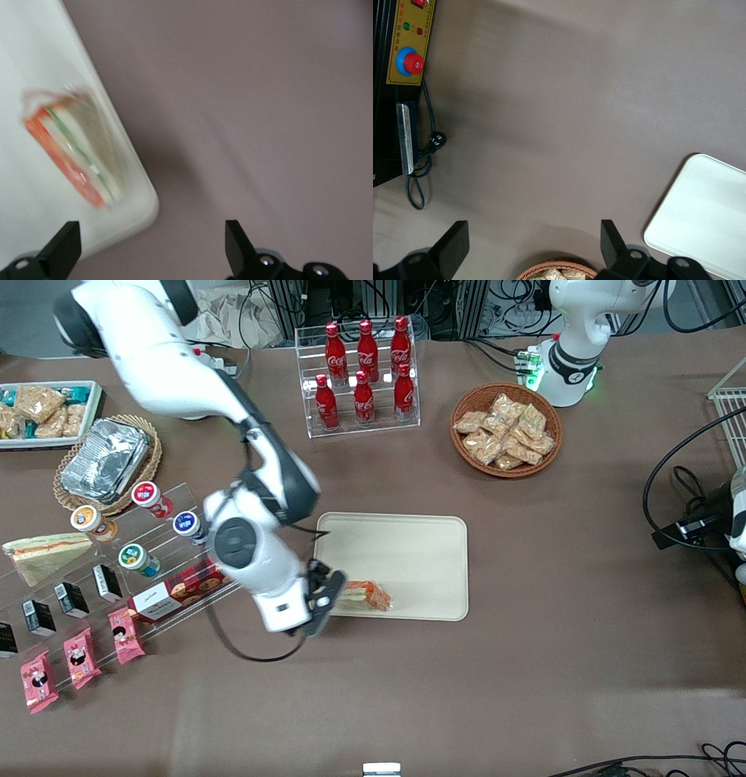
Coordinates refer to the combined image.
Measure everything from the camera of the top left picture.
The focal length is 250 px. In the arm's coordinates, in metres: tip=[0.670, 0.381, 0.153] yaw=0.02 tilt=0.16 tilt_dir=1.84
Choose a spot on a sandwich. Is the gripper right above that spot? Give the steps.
Sandwich: at (75, 154)
Spot straight below the gripper: (168, 182)
Error right in the image ≈ -0.086 m
Error up in the image ≈ 0.042 m
Image right, in the arm's axes = (cos(yaw), sin(yaw)) = (cos(0.02), sin(0.02)) = (1.000, 0.020)
Image up, in the arm's axes = (-sin(yaw), cos(yaw)) = (-0.020, 1.000)
Move = error right * image right + error up * image up = -0.086 * (1.000, 0.020) + 0.042 * (-0.020, 1.000) = (-0.087, 0.040) m
Target = tip + move = (0.670, 0.381) + (-0.087, 0.040) = (0.583, 0.421) m
Length of the move = sqrt((-0.087)^2 + 0.040^2) = 0.096 m
Lined up (within 0.02 m)? 0.096 >= 0.02, so no
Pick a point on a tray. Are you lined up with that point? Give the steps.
Tray: at (8, 61)
Spot straight below the gripper: (168, 182)
Error right in the image ≈ -0.210 m
Error up in the image ≈ 0.161 m
Image right, in the arm's axes = (cos(yaw), sin(yaw)) = (cos(0.02), sin(0.02)) = (1.000, 0.020)
Image up, in the arm's axes = (-sin(yaw), cos(yaw)) = (-0.020, 1.000)
Move = error right * image right + error up * image up = -0.210 * (1.000, 0.020) + 0.161 * (-0.020, 1.000) = (-0.213, 0.157) m
Target = tip + move = (0.670, 0.381) + (-0.213, 0.157) = (0.457, 0.538) m
Length of the move = sqrt((-0.213)^2 + 0.157^2) = 0.265 m
Lined up (within 0.02 m)? 0.265 >= 0.02, so no
